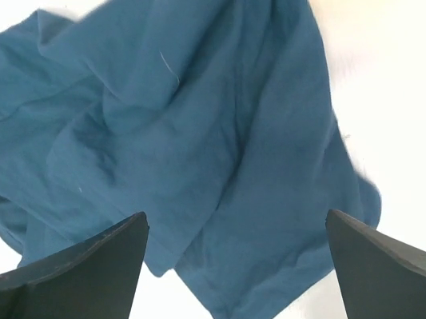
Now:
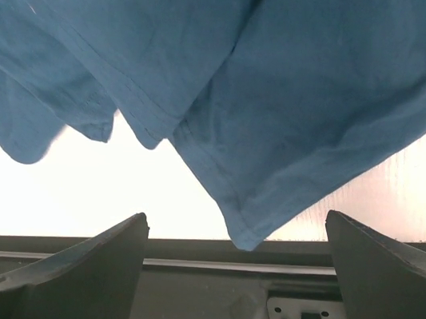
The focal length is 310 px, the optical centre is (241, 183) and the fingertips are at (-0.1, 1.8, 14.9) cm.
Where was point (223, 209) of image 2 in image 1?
[215, 318]
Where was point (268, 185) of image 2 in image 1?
[249, 296]
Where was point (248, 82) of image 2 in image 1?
[228, 227]
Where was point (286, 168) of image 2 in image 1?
[261, 283]
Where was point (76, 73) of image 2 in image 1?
[100, 221]
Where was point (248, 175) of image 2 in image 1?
[234, 290]
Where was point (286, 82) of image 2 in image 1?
[255, 226]
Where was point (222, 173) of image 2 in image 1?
[213, 288]
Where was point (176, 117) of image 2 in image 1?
[178, 254]
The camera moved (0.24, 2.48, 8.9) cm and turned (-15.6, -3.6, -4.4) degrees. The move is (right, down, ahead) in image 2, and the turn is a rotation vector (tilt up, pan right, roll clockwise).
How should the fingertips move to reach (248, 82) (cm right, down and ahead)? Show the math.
Match in image 1: (228, 227)
Lens distortion: small
Without the rotation = (228, 227) rotated by (15.6, 3.6, 4.4) degrees = (248, 142)
Parallax in y = 142 - 82 = 60 px
Pixels from centre = 142 - 183 = -41 px
Depth = (focal length * move down - pixels from centre * move ahead) / parallax = (310 * 2.48 - (-41) * 8.9) / 60 = (768.8 - (-364.9)) / 60 = 1133.7 / 60 = 18.9 cm
Right of the camera = (x - centre x) * depth / focal length = (248 - 241) * 18.9 / 310 = 0.4 cm
Down from the camera = (y - centre y) * depth / focal length = (82 - 183) * 18.9 / 310 = -6.2 cm
From the fingertips = (right, down, depth) - fingertips = (0.4, -6.2, 18.9) - (-0.1, 1.8, 14.9) = (0.5, -8.0, 4.0) cm
Between the fingers? no
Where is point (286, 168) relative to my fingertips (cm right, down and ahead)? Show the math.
Match in image 1: (261, 283)
Lens distortion: small
Without the rotation = (261, 283) rotated by (15.6, 3.6, 4.4) degrees = (275, 198)
Parallax in y = 198 - 168 = 30 px
Pixels from centre = 198 - 183 = 15 px
Depth = (focal length * move down - pixels from centre * move ahead) / parallax = (310 * 2.48 - 15 * 8.9) / 30 = (768.8 - 133.5) / 30 = 635.3 / 30 = 21.2 cm
Right of the camera = (x - centre x) * depth / focal length = (286 - 241) * 21.2 / 310 = 3.1 cm
Down from the camera = (y - centre y) * depth / focal length = (168 - 183) * 21.2 / 310 = -1.0 cm
From the fingertips = (right, down, depth) - fingertips = (3.1, -1.0, 21.2) - (-0.1, 1.8, 14.9) = (3.2, -2.8, 6.3) cm
Between the fingers? no
